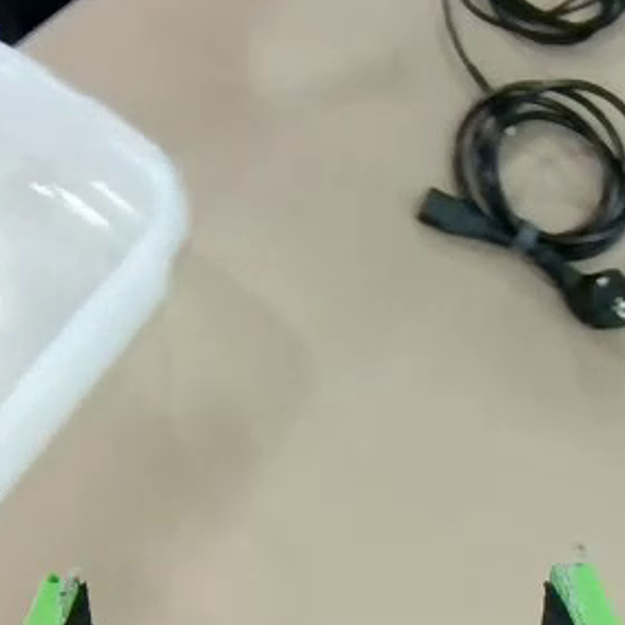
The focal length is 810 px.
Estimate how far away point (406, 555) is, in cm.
45.6
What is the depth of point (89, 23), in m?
0.549
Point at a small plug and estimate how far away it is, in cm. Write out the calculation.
Pixel: (603, 300)
Edge pixels: (600, 271), (600, 329)
Span in the image = 329 − 271 = 58 px
True span ≈ 3.5 cm
Distance from the camera = focal length × true span ÷ span in the image = 810 × 3.5 ÷ 58 = 48.9 cm
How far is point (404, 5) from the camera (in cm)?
55.9
